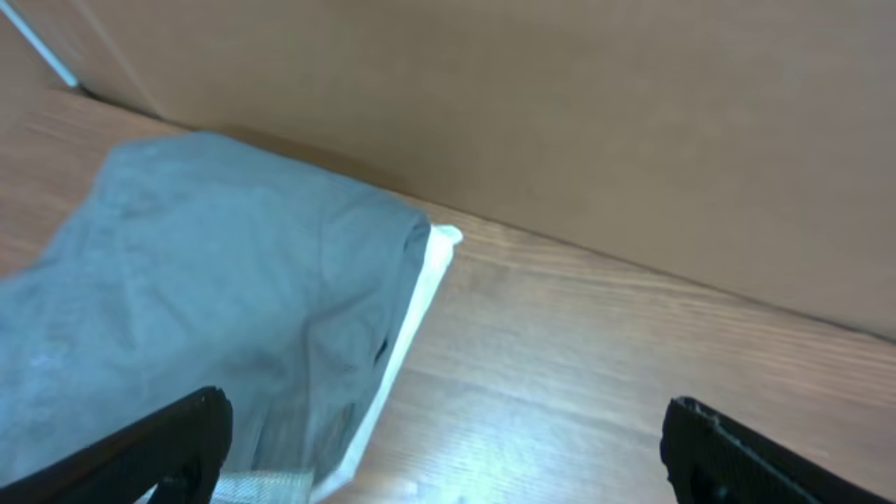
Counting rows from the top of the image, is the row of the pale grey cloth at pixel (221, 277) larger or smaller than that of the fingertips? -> Smaller.
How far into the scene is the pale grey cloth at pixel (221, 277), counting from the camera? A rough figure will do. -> 12 inches.
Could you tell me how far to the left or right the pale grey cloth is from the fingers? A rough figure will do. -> Left: 6 inches.
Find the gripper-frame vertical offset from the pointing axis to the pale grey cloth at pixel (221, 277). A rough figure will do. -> Down: 3 inches.
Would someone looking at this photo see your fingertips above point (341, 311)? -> No.
